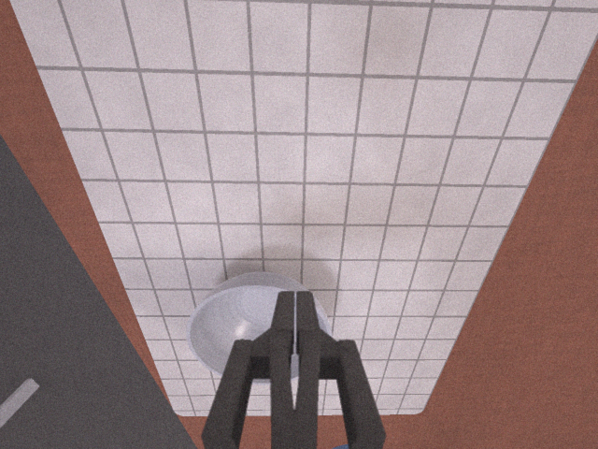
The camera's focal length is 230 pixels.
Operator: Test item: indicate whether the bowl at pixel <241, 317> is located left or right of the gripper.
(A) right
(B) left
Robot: (B)
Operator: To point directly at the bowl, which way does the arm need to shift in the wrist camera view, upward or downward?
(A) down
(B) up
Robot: (A)
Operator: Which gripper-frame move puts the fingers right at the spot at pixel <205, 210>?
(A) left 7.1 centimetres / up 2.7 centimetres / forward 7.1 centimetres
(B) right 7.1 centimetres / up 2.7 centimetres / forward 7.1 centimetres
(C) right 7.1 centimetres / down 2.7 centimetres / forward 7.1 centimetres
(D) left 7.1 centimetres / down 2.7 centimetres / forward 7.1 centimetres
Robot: (A)
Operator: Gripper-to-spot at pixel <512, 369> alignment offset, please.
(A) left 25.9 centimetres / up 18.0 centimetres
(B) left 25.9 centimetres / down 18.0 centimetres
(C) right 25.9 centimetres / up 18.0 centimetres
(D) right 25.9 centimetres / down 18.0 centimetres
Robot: (D)
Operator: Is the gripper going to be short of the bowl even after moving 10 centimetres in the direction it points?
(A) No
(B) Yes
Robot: (A)
